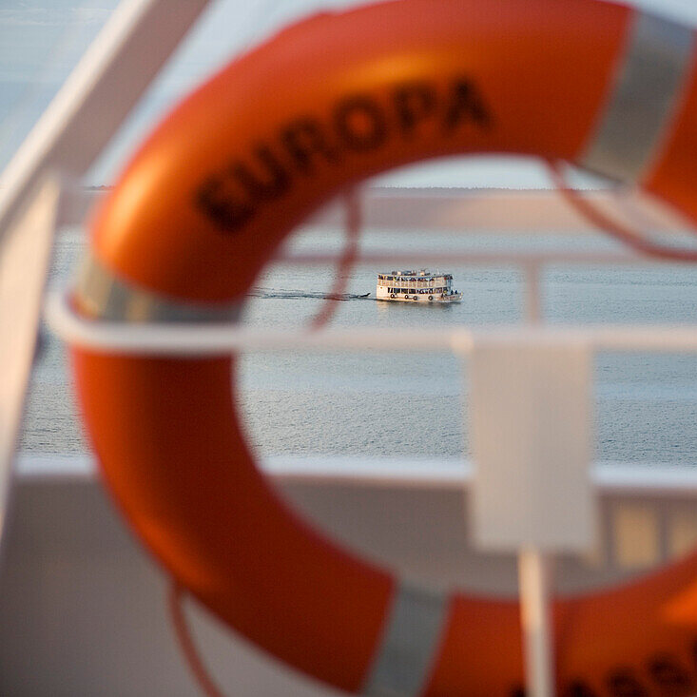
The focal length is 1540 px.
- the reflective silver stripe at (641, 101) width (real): 0.06 meters
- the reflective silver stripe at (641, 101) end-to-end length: 0.14 meters
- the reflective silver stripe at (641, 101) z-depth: 1.30 meters
